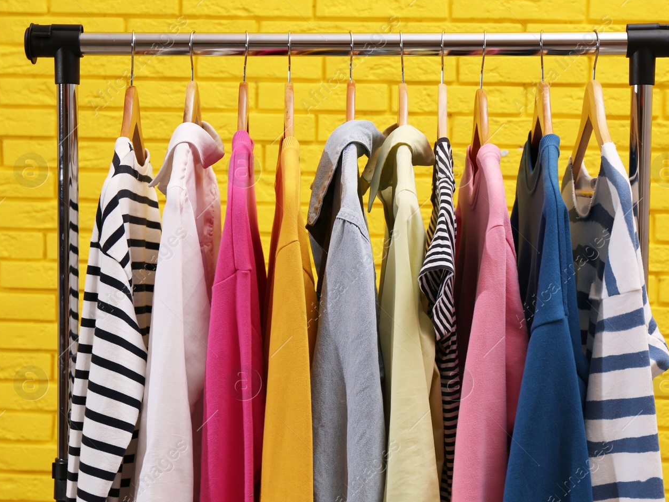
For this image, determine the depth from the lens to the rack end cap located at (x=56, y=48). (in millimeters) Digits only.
1172
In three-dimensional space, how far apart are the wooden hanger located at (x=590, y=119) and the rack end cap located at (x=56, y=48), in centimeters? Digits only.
74
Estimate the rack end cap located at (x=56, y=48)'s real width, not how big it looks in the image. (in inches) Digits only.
3
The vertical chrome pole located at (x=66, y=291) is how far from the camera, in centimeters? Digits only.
120
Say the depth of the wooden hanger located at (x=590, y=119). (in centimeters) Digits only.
114
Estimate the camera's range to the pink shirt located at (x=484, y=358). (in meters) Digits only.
1.03
